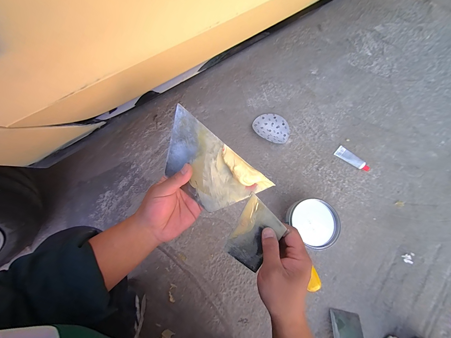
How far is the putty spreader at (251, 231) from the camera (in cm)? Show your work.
Edge pixels: (271, 211), (234, 258)
Actual size ~ 10.1 cm
Apparent size = sqrt((271 - 234)**2 + (258 - 211)**2) = 60 px
Focal length ~ 200 px
Depth = focal length * actual size / apparent size = 200 * 10.1 / 60 = 33.7 cm
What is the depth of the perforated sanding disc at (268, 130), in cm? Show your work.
Edge pixels: (252, 128), (289, 128)
Actual size ~ 14.4 cm
Apparent size = 289 - 252 = 37 px
Depth = focal length * actual size / apparent size = 200 * 14.4 / 37 = 77.8 cm
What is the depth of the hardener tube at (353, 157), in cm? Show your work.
Edge pixels: (336, 149), (368, 171)
Actual size ~ 14.1 cm
Apparent size = sqrt((368 - 336)**2 + (171 - 149)**2) = 39 px
Depth = focal length * actual size / apparent size = 200 * 14.1 / 39 = 72.3 cm
